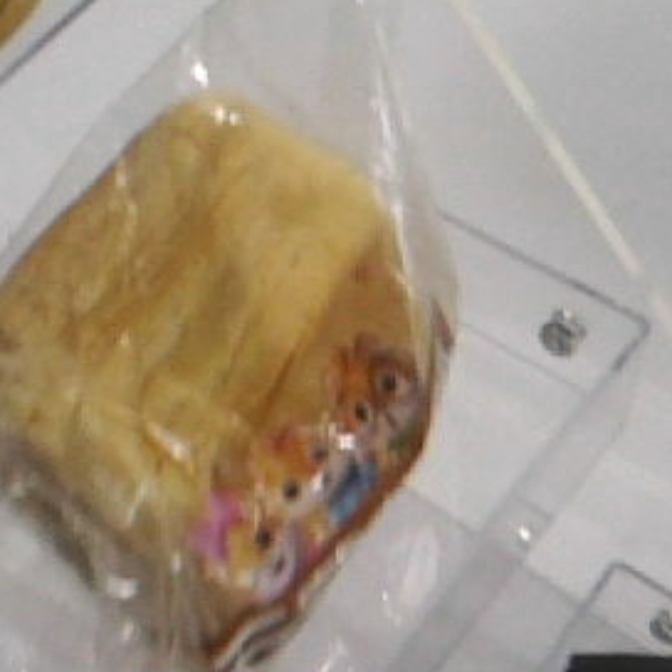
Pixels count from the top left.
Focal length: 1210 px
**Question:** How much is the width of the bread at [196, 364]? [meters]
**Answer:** approximately 0.065 meters

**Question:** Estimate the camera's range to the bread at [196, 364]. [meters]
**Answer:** approximately 0.165 meters

